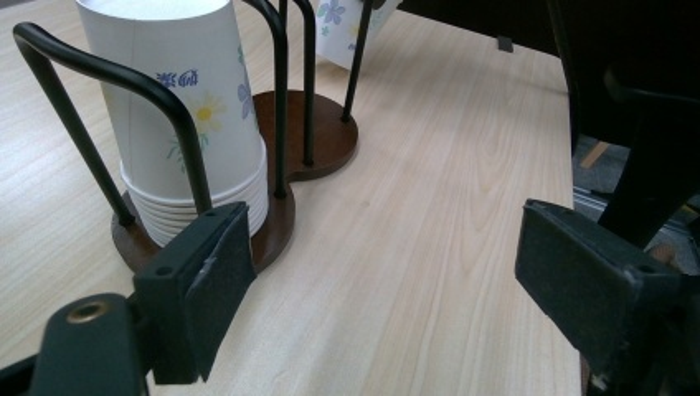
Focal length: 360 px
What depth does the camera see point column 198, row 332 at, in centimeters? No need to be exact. The z-distance from the camera to point column 198, row 332 is 7 cm.
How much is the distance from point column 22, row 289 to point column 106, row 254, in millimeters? The actual distance between point column 22, row 289 and point column 106, row 254 is close to 39 mm.
